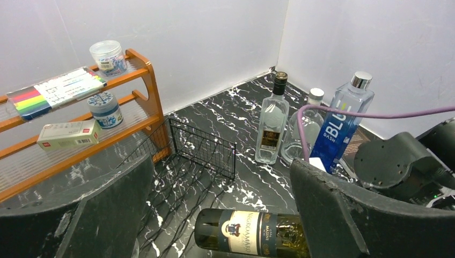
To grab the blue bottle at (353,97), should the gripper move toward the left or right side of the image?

right

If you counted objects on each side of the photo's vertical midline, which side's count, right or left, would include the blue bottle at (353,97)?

right

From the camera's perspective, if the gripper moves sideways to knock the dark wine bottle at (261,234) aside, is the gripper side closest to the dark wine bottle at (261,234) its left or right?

right

